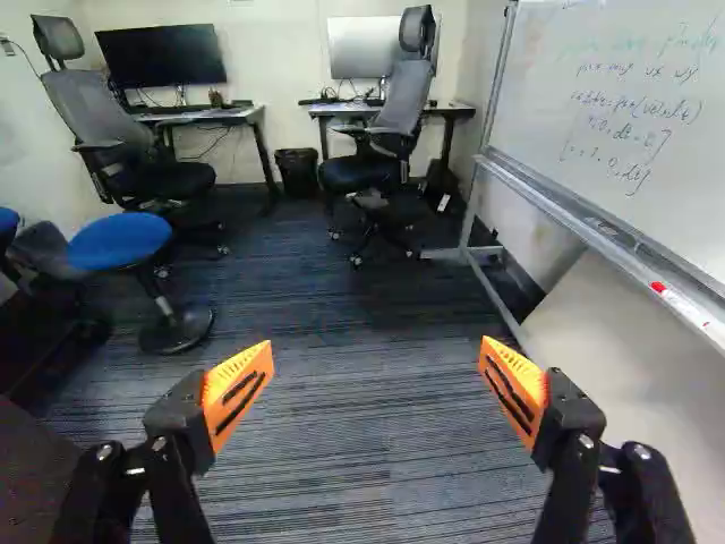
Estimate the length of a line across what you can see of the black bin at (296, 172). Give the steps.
Physical span ≈ 42.2 cm
Edges: (296, 149), (296, 197)
Span in the image = 197 - 149 = 48 px
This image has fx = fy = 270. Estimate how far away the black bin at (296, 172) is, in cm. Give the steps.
Distance = focal length × physical span / span in the image = 270 × 42.2 / 48 = 237.4 cm
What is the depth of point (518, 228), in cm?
158.4
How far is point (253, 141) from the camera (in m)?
2.507
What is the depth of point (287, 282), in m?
1.613
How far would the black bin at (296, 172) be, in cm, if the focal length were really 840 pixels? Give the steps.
Distance = focal length × physical span / span in the image = 840 × 42.2 / 48 = 738.5 cm
